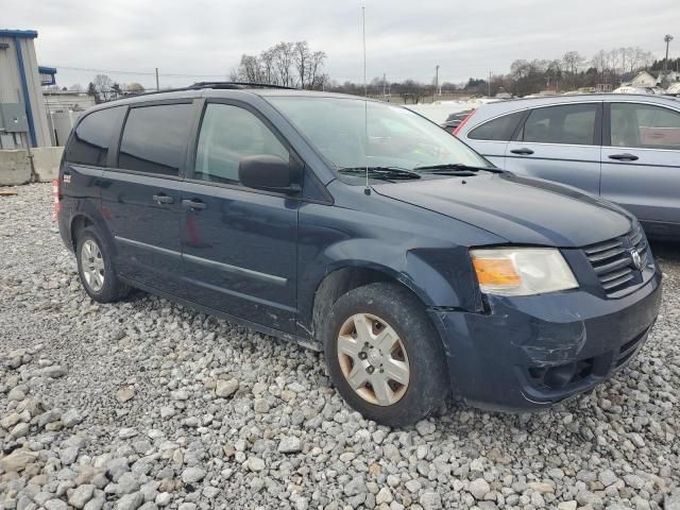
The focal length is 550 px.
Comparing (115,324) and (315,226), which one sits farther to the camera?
(115,324)

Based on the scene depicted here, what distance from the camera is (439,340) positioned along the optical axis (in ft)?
8.29

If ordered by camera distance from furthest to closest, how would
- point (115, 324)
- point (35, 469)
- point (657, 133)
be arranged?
point (657, 133), point (115, 324), point (35, 469)

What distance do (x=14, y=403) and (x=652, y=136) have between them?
18.9 ft

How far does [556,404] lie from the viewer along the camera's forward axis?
2.41 m

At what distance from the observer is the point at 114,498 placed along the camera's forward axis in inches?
91.5

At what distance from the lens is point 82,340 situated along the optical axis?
393cm

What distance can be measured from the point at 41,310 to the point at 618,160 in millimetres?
5493

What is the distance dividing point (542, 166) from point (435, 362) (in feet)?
13.1

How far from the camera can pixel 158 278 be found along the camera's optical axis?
3.92 m

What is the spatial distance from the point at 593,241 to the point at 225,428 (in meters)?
2.02

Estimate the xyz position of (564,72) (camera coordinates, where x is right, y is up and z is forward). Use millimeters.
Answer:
(14861, 12050, 36281)

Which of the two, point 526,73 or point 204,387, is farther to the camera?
point 526,73

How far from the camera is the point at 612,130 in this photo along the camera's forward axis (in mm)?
5562

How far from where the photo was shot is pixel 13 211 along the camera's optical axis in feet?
29.7

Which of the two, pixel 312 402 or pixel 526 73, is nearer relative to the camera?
pixel 312 402

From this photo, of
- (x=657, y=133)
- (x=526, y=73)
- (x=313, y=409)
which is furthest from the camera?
(x=526, y=73)

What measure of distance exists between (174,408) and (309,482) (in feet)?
3.26

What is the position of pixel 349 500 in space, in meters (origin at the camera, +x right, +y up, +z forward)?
(0.04, -1.04, 2.31)

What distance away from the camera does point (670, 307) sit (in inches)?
170

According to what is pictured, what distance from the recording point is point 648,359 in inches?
135

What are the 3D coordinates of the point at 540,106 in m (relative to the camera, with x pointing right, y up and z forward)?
(2.20, 1.63, 6.02)

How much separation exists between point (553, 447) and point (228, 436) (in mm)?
1583
